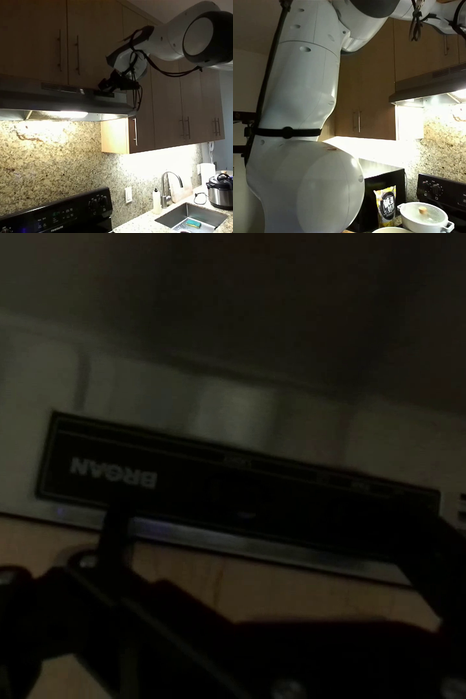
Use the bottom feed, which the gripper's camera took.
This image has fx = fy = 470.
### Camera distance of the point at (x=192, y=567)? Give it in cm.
16.4 cm, roughly.

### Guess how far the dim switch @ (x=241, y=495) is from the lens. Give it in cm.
It's roughly 16.9 cm from the lens.

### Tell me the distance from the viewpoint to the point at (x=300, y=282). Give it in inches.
I'd estimate 5.3 in.

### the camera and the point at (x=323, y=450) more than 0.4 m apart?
No.

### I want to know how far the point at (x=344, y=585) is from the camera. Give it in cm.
Roughly 17.7 cm from the viewpoint.

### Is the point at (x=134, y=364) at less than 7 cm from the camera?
No.

